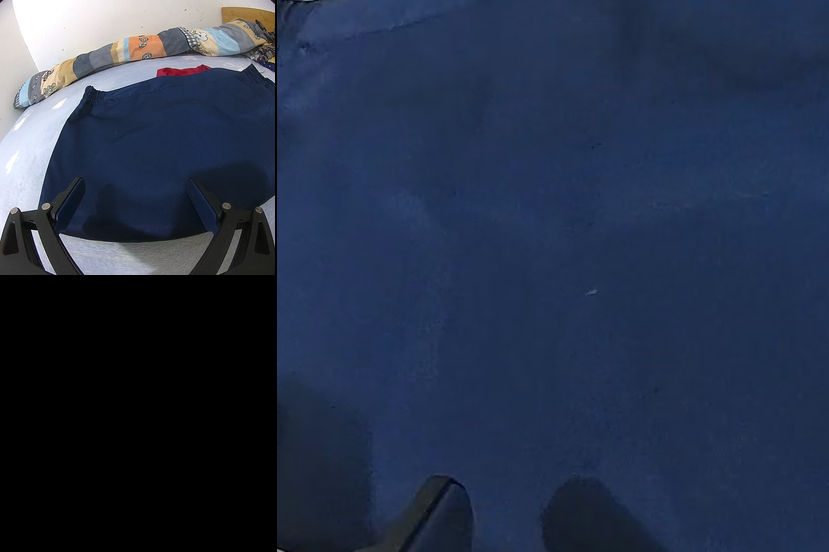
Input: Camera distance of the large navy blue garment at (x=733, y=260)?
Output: The depth is 0.161 m.
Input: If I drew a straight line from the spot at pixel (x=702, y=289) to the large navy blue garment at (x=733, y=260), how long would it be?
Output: About 0.011 m.
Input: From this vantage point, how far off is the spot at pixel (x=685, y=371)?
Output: 0.153 m from the camera.
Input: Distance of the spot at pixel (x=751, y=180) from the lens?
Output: I'd say 0.171 m.
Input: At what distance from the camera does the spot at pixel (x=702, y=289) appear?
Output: The camera is 0.162 m from the spot at pixel (x=702, y=289).
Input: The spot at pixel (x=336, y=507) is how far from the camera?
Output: It's 0.183 m away.
